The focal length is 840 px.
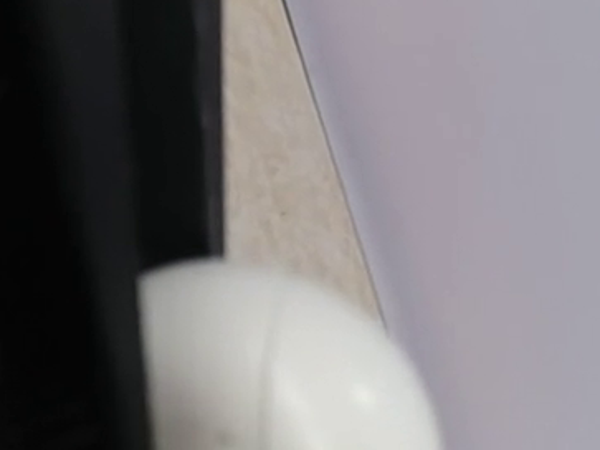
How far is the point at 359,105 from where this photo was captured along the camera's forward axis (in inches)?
29.33

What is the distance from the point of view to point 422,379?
2.320 ft

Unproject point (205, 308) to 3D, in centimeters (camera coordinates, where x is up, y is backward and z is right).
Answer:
(-0.7, -7.0, -0.8)

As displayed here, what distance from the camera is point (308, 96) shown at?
718 millimetres

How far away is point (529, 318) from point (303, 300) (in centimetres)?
61.4

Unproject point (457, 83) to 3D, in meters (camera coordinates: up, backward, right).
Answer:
(0.116, -0.693, 0.131)

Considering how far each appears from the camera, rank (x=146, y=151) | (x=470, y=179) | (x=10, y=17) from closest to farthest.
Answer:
(x=10, y=17) < (x=146, y=151) < (x=470, y=179)

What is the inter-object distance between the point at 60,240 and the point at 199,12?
0.144 feet

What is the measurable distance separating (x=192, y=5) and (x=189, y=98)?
0.010 m

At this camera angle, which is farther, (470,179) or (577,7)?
(470,179)

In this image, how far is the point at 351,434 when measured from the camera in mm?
70

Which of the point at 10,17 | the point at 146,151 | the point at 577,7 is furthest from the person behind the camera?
the point at 577,7

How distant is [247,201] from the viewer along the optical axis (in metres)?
0.592

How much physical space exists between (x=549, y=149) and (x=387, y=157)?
14.3 cm

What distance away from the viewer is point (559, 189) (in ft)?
2.111

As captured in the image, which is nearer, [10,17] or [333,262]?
[10,17]

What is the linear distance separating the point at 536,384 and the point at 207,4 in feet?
2.003

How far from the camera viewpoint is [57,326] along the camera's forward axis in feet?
0.173

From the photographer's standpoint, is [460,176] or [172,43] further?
[460,176]

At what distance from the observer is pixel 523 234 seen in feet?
2.164

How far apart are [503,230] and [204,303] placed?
2.043ft

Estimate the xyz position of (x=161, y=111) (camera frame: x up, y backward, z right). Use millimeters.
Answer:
(12, -87, -14)

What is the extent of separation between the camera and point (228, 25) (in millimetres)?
654
